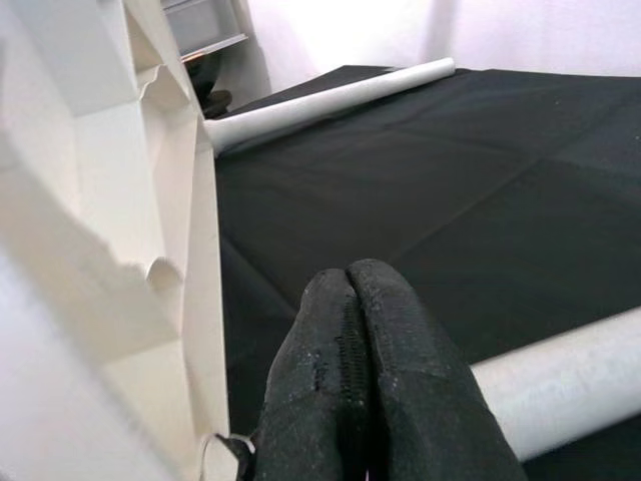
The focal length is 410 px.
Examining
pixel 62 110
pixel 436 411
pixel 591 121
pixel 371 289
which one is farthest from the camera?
pixel 591 121

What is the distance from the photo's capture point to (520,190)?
441mm

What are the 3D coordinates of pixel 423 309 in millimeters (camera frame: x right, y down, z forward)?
(18, 13, 74)

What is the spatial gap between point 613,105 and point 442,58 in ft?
1.184

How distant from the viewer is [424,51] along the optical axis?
0.831 meters

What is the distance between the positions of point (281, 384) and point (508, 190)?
0.445m

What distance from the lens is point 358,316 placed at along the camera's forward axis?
0.237 feet

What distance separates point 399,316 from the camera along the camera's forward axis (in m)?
0.069

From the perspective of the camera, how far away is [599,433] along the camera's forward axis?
208 millimetres

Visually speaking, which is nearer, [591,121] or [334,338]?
[334,338]

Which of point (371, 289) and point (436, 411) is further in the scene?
point (371, 289)

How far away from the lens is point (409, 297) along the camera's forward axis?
0.075 meters

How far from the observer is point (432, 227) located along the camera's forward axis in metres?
0.425

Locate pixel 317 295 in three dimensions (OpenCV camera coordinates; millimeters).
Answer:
(-1, 11, 78)

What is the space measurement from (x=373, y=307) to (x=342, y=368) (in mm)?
15

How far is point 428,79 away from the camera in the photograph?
2.718 ft

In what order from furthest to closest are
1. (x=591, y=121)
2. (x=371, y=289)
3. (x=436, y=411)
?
(x=591, y=121) > (x=371, y=289) > (x=436, y=411)

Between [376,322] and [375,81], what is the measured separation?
815 millimetres

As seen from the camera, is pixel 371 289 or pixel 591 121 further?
pixel 591 121

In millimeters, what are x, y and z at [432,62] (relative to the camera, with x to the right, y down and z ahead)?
(220, -359, 821)

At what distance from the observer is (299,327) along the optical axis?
71 millimetres

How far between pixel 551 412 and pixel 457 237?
22.7 cm
